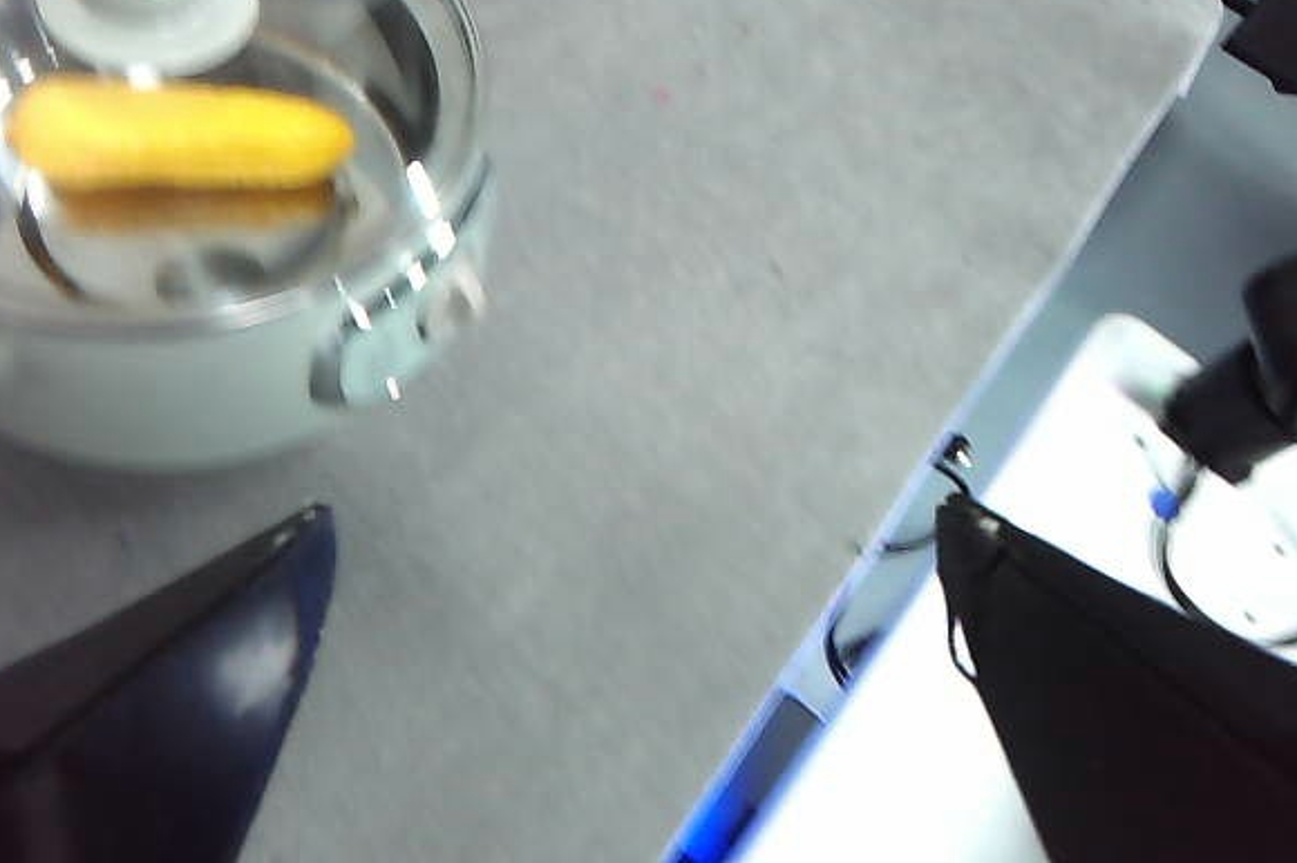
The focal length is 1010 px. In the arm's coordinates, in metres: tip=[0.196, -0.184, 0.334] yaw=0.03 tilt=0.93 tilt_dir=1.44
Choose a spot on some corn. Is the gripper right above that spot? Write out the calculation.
Corn: pixel (88, 130)
Where the gripper would land: (470, 821)
Offset right in the image ~ -0.165 m
Offset up in the image ~ 0.211 m
Image right, in the arm's axes = (cos(yaw), sin(yaw)) = (cos(0.03), sin(0.03)) = (1.000, 0.030)
Image up, in the arm's axes = (-sin(yaw), cos(yaw)) = (-0.030, 1.000)
Move = offset right * image right + offset up * image up = -0.165 * (1.000, 0.030) + 0.211 * (-0.030, 1.000) = (-0.171, 0.206) m
New position = tip + move = (0.196, -0.184) + (-0.171, 0.206) = (0.025, 0.022) m
Length of the move = sqrt((-0.171)**2 + 0.206**2) = 0.268 m
Lined up (within 0.02 m)? 0.268 >= 0.02, so no
